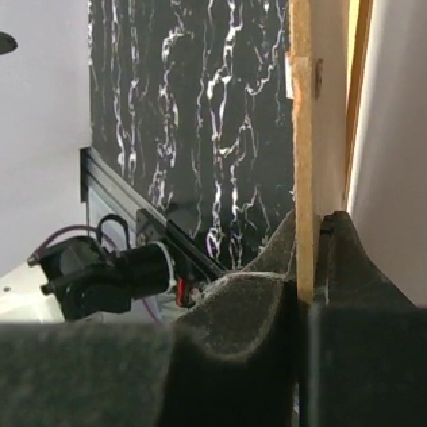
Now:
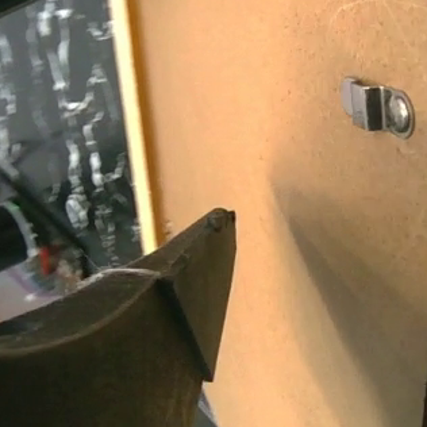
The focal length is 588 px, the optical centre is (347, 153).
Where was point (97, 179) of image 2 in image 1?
[235, 210]
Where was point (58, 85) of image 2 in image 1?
[215, 136]
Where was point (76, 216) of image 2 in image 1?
[212, 247]
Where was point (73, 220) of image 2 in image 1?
[210, 252]
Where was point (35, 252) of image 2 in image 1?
[175, 282]
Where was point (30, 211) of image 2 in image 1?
[174, 249]
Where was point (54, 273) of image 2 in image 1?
[186, 304]
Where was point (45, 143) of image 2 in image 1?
[196, 187]
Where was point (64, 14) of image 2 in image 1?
[227, 79]
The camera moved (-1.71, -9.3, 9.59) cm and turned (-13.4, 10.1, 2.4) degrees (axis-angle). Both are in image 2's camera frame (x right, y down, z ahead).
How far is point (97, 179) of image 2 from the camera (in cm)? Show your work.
Match in image 1: (235, 210)
Lens distortion: small
With the camera's turn undone = (235, 210) rotated by (13.4, -10.1, -2.4) degrees = (121, 78)
Shift in y = 78 - 179 = -101 px
Pixels from centre = 78 - 153 = -75 px
Depth = (focal length · move down - pixels from centre · move ahead) / shift = (588 · (-9.3) - (-75) · 9.59) / (-101) = (-5468.4 - (-719.25)) / (-101) = -4749.15 / (-101) = 47.0 cm
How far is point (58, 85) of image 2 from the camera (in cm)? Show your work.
Match in image 1: (215, 136)
Lens distortion: small
With the camera's turn undone = (215, 136) rotated by (13.4, -10.1, -2.4) degrees = (89, -2)
Shift in y = -2 - 85 = -87 px
Pixels from centre = -2 - 153 = -155 px
Depth = (focal length · move down - pixels from centre · move ahead) / shift = (588 · (-9.3) - (-155) · 9.59) / (-87) = (-5468.4 - (-1486.45)) / (-87) = -3981.95 / (-87) = 45.8 cm
